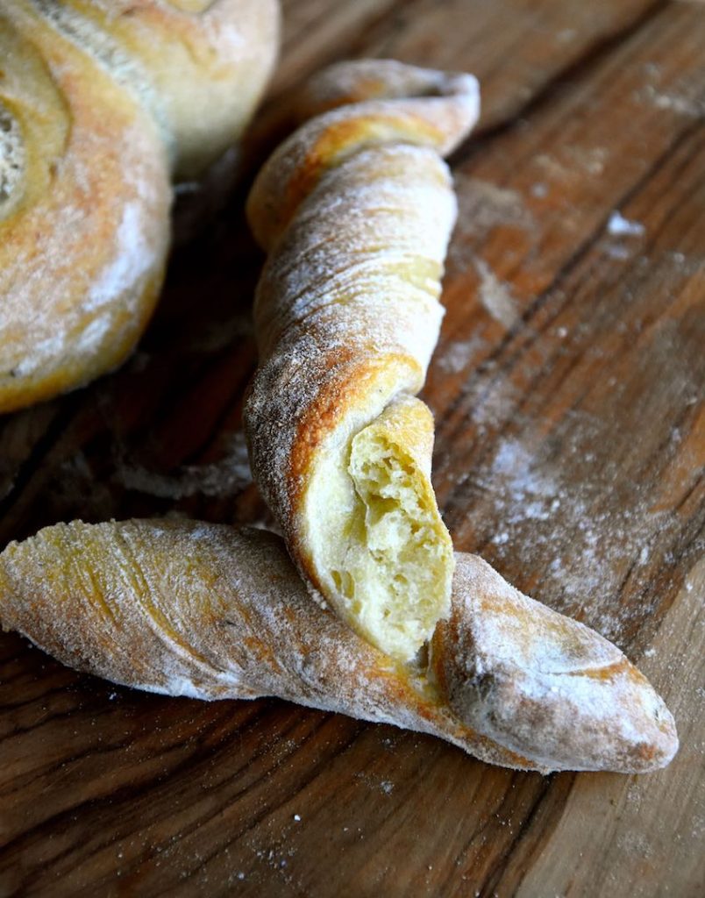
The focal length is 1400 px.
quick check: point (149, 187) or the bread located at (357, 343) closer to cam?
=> The bread located at (357, 343).
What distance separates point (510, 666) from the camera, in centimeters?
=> 31.1cm.
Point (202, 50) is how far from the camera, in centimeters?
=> 40.7cm.
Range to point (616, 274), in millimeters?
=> 428mm.
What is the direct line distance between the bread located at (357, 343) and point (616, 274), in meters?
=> 0.124m.
